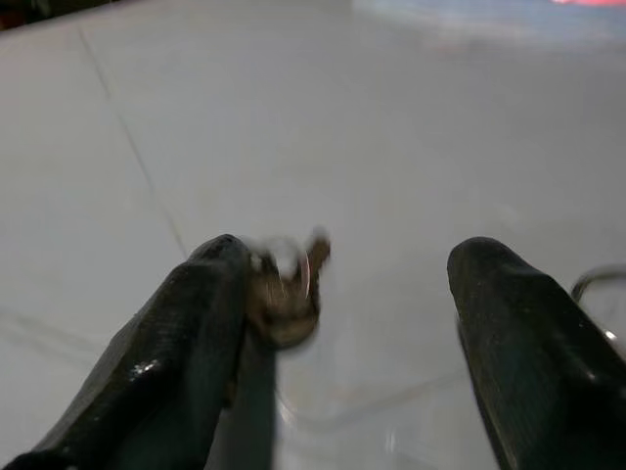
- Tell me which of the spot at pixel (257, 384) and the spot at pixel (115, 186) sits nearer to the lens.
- The spot at pixel (257, 384)
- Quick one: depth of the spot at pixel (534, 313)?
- 6.6 cm
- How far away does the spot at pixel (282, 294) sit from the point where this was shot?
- 11.5 cm
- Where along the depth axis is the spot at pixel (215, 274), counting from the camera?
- 8.1 cm
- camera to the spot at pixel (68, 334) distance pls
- 11.0 cm
